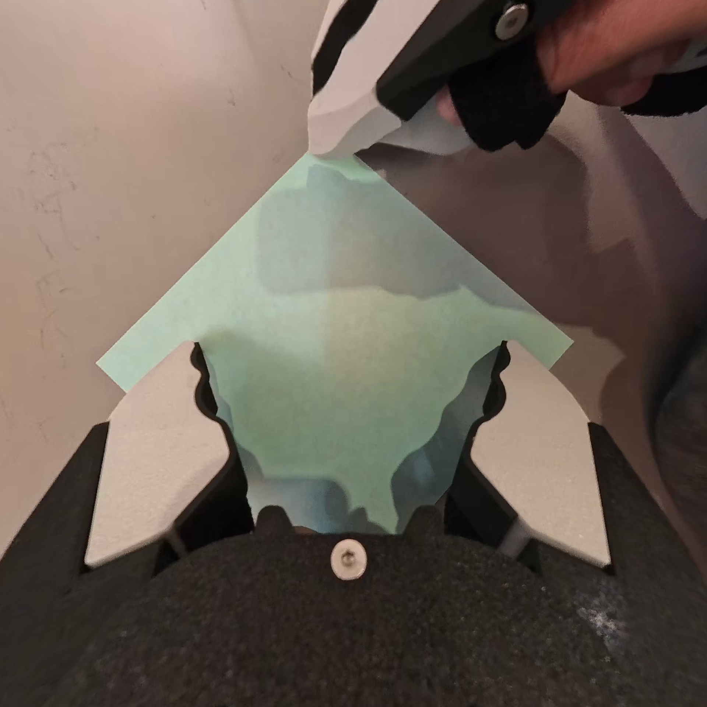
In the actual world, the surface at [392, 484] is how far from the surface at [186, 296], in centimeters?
12.7
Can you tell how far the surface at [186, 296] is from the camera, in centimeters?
13.7
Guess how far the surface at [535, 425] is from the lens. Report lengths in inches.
3.1
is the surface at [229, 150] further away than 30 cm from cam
No
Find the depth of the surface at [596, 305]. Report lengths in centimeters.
13.8
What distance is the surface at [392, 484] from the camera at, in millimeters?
130
